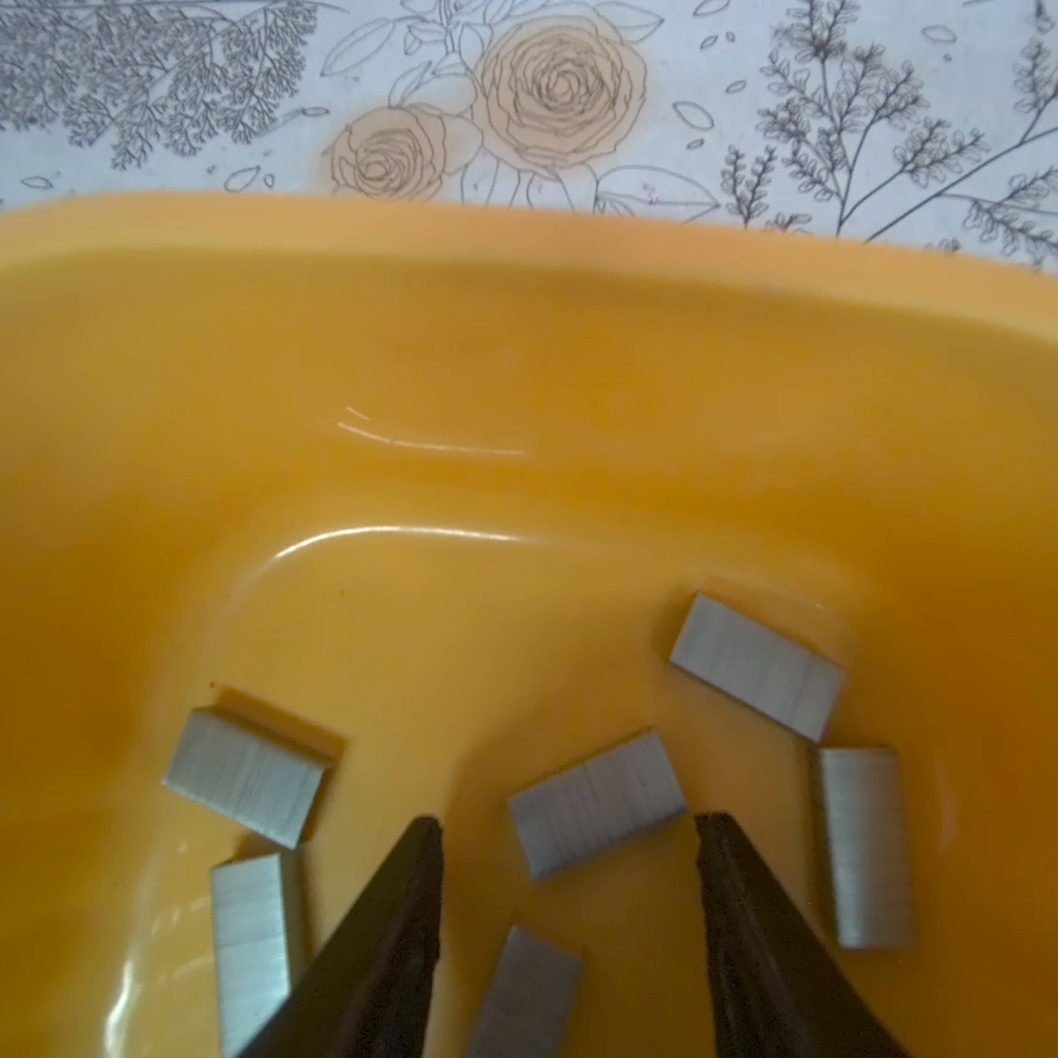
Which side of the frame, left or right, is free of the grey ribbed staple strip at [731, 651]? left
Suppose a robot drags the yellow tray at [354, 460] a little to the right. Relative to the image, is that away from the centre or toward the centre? toward the centre
